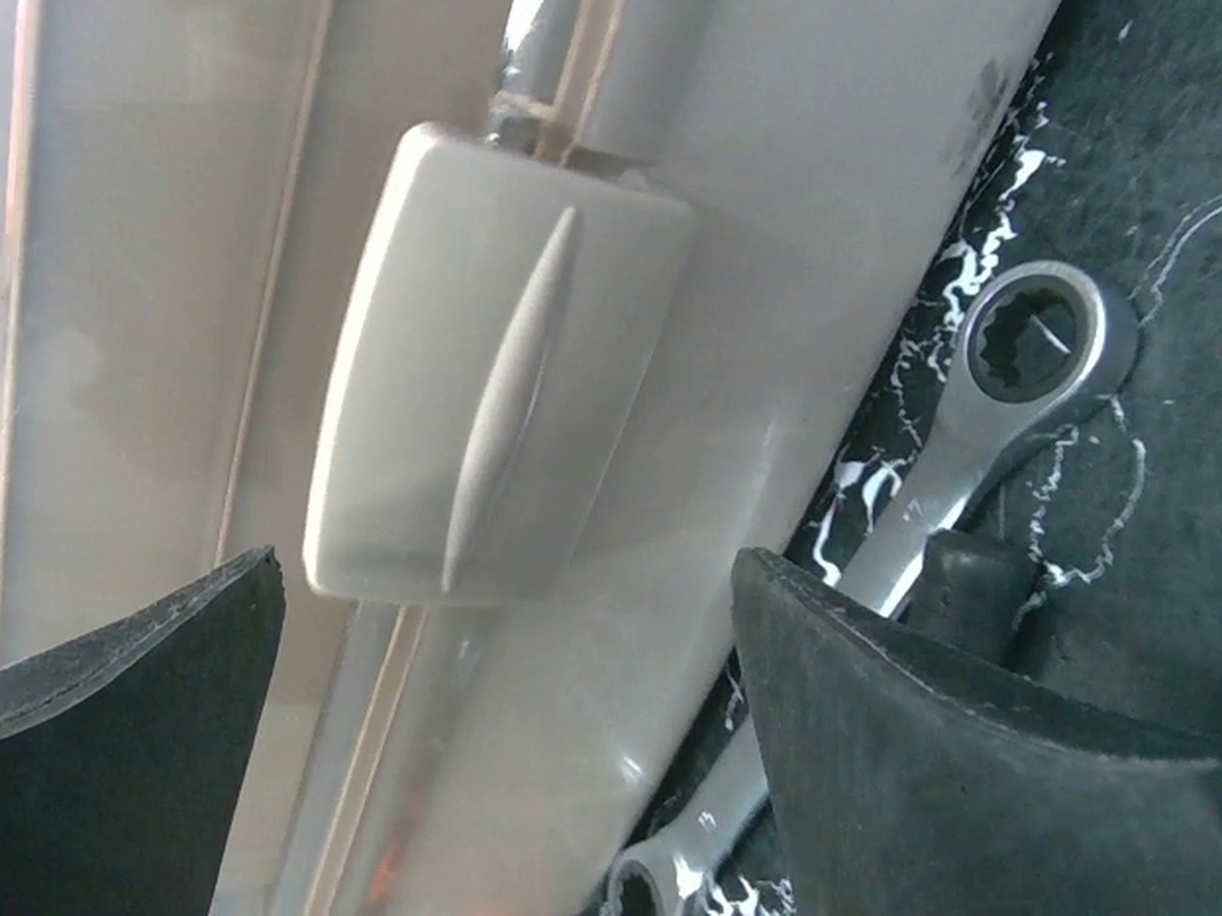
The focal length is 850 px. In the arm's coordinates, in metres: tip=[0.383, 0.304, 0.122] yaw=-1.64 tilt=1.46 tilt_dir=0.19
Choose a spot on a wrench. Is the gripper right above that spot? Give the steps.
Wrench: pixel (1013, 397)
Going straight down, the gripper lands at: (946, 614)
Offset right in the picture ≈ 0.035 m
Offset up in the picture ≈ 0.035 m
Picture right, in the arm's axes = (cos(yaw), sin(yaw)) = (cos(-1.64), sin(-1.64)) = (-0.069, -0.998)
Picture up, in the arm's axes = (-sin(yaw), cos(yaw)) = (0.998, -0.069)
Move = offset right * picture right + offset up * picture up = 0.035 * (-0.069, -0.998) + 0.035 * (0.998, -0.069) = (0.033, -0.037) m
Goal = tip + move = (0.383, 0.304) + (0.033, -0.037) = (0.416, 0.267) m
Distance to move = sqrt(0.033^2 + (-0.037)^2) = 0.050 m
Lined up (within 0.02 m)? 0.050 >= 0.02, so no
